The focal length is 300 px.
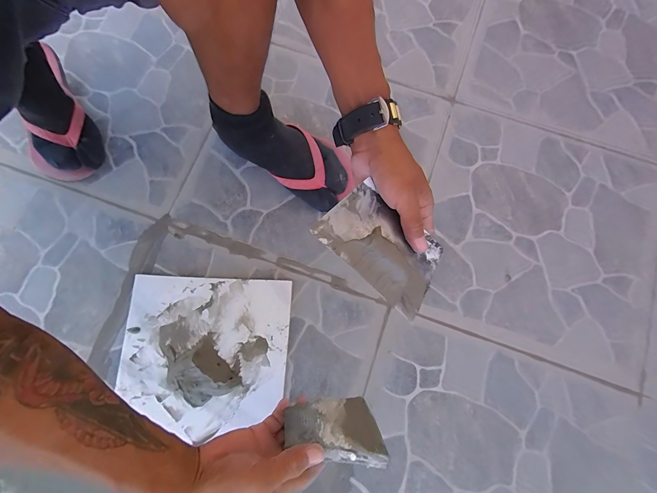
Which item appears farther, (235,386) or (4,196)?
(4,196)

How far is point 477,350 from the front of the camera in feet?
1.524

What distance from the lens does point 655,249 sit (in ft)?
1.658

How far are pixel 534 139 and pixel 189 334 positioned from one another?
2.243 ft

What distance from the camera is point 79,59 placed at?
0.560m

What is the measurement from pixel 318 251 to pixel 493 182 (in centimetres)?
33.3

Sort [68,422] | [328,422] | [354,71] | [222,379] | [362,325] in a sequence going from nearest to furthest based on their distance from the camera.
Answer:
[68,422] → [354,71] → [328,422] → [222,379] → [362,325]

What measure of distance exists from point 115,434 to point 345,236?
0.262 m

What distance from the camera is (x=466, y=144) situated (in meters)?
0.536

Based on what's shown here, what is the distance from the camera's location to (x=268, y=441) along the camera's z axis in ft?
1.097

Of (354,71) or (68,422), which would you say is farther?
(354,71)

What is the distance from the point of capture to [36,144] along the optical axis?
0.499 meters

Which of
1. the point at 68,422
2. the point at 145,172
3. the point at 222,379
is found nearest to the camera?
the point at 68,422

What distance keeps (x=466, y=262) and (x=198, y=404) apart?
468 millimetres

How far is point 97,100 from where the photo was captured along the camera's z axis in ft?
1.801

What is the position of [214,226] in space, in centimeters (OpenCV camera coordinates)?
(-19.4, -3.3, 50.6)

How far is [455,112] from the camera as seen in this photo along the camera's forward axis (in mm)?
551

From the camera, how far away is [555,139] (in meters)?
0.544

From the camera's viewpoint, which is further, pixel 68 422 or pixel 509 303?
pixel 509 303

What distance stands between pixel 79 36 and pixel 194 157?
13.36 inches

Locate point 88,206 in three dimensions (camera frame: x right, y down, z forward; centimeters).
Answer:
(-41.0, -6.8, 50.8)

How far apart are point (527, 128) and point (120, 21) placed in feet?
2.686

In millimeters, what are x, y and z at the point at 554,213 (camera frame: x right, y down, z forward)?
(394, -58, 518)
